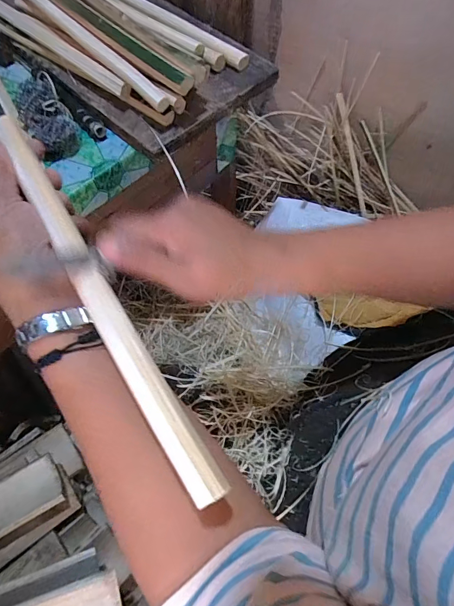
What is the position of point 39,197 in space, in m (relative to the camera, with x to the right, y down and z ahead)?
(-0.129, -0.073, 0.261)

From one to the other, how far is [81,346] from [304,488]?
0.246m

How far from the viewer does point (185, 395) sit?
1.698 ft

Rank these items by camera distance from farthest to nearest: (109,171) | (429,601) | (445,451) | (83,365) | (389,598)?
(109,171)
(83,365)
(445,451)
(389,598)
(429,601)

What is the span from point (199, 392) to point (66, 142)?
34.8 centimetres

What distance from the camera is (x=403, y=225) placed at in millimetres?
304

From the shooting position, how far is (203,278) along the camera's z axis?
253 mm

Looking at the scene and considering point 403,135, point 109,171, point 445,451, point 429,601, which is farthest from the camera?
point 403,135

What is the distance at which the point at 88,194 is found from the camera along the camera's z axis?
0.430 metres

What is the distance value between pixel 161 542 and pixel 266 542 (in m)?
0.063

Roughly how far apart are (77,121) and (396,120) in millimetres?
566

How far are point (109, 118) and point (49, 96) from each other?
0.079 m

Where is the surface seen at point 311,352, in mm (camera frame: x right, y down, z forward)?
(118, 69, 532)

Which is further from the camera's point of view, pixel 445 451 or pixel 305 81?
pixel 305 81

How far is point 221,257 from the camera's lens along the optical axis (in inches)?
10.17

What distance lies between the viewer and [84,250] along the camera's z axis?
0.815ft

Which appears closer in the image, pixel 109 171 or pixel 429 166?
pixel 109 171

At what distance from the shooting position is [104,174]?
433 millimetres

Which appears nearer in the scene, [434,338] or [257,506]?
[257,506]

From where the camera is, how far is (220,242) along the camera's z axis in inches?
10.34

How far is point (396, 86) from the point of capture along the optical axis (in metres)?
0.668

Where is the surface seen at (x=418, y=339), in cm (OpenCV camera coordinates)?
(23.0, 4.3, 45.7)

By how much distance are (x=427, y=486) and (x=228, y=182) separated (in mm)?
543
